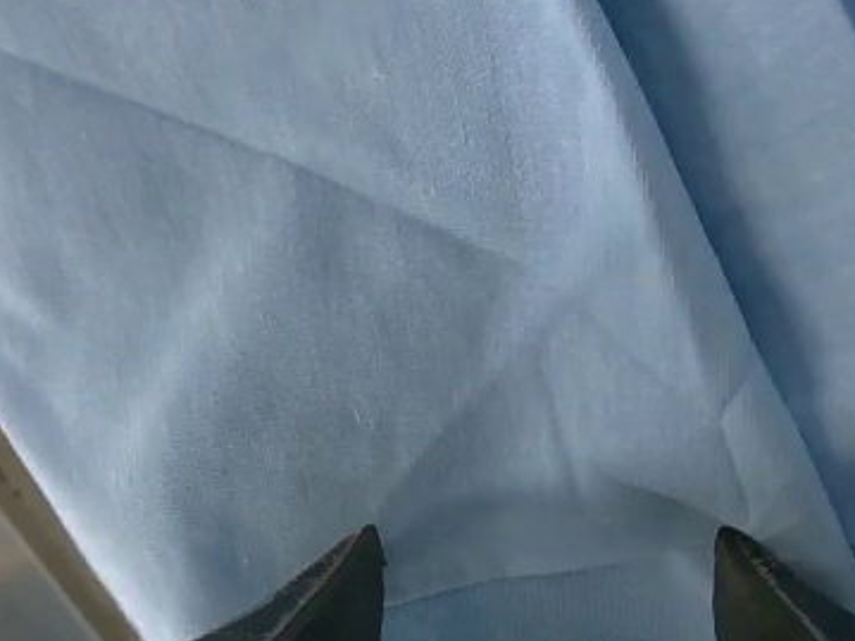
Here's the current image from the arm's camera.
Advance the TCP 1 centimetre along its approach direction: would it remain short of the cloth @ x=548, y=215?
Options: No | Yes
Yes

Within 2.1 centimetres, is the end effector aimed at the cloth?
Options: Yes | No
No

